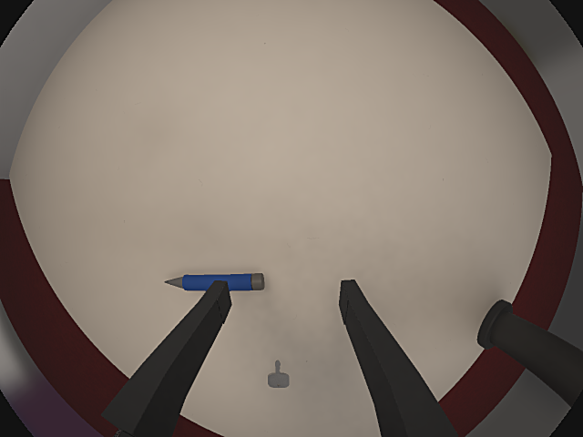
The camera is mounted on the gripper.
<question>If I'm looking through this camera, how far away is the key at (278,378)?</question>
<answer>The key at (278,378) sits about 19.7 cm away.</answer>
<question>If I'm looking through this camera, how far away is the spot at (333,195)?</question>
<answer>The spot at (333,195) sits about 19.4 cm away.</answer>
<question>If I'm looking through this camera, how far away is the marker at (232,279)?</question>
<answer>The marker at (232,279) sits about 17.9 cm away.</answer>
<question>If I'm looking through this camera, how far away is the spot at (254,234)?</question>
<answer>The spot at (254,234) sits about 19.3 cm away.</answer>
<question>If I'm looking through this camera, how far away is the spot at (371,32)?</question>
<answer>The spot at (371,32) sits about 18.8 cm away.</answer>
